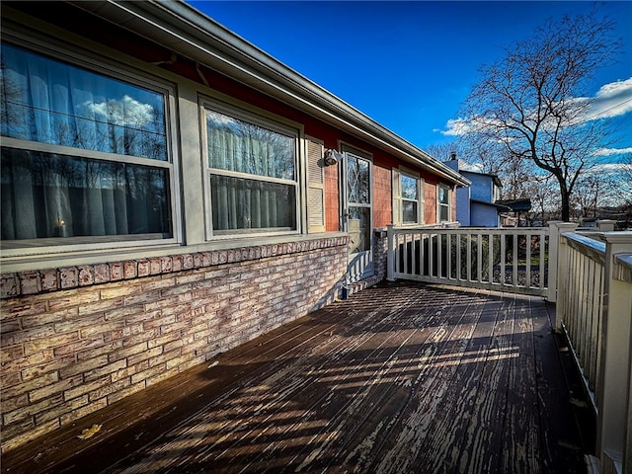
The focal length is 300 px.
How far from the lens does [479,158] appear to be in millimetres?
15508

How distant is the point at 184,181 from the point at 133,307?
3.44 feet

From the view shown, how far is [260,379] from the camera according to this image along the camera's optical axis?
2184 mm

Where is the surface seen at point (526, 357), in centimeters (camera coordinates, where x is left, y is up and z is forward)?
(-173, -100, 243)

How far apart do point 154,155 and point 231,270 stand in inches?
44.7

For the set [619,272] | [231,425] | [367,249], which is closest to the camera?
[619,272]

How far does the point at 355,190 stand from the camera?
5.11 metres

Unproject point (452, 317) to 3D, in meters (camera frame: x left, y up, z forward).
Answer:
(-1.59, -0.94, 3.44)

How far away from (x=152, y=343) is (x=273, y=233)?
169 centimetres

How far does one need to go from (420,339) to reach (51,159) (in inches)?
124

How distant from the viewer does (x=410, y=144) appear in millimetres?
6008

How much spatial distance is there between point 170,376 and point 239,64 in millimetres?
2583

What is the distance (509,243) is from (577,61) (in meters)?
7.24

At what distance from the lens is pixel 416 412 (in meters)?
1.76

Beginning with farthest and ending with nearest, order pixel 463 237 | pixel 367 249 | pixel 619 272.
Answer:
pixel 463 237, pixel 367 249, pixel 619 272

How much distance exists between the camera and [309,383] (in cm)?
211

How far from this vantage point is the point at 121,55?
6.77ft

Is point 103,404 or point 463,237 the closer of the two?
point 103,404

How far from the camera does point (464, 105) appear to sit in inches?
530

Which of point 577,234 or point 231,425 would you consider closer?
point 231,425

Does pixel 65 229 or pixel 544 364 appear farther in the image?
pixel 544 364

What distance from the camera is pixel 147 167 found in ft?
7.41

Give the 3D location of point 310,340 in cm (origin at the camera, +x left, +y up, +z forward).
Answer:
(5, -101, 289)
